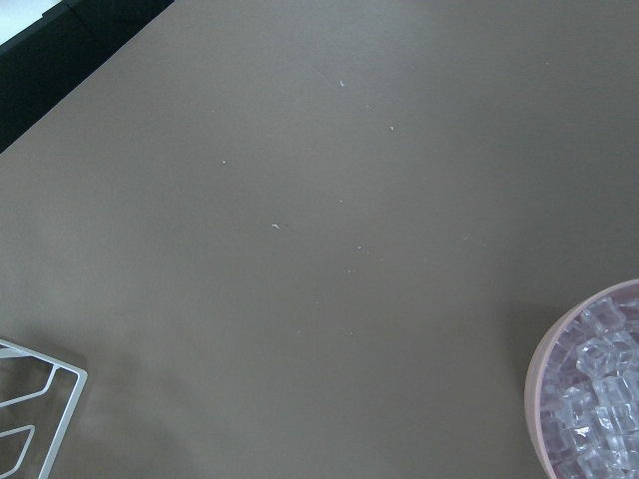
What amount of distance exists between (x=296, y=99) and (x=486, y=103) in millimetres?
195

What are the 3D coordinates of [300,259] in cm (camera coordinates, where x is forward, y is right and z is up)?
(45.2, -1.9, -1.7)

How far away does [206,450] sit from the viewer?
0.42m

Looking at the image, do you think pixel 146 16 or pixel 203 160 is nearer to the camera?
pixel 203 160

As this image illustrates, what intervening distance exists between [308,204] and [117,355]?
233 millimetres

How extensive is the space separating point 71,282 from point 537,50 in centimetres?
52.9

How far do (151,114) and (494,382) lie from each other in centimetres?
43.1

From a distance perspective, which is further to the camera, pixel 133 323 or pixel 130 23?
pixel 130 23

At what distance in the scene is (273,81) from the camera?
1.600 ft

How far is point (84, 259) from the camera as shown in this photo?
0.46 metres

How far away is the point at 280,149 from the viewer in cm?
47.4

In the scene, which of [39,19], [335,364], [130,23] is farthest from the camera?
[130,23]

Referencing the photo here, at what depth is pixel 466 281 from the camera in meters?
0.44

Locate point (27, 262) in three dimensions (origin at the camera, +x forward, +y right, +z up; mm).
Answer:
(462, -291, -21)

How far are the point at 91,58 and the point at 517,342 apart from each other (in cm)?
53.9

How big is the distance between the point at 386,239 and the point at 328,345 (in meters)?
0.12

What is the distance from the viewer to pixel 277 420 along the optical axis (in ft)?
1.39

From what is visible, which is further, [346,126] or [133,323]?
[346,126]

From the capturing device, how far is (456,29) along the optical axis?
49.1 centimetres

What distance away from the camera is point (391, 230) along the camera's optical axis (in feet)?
1.49

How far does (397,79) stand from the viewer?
0.48 metres

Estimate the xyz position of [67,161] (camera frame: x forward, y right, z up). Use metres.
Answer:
(0.480, -0.261, 0.084)

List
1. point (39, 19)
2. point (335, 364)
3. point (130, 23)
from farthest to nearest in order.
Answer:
point (130, 23), point (39, 19), point (335, 364)
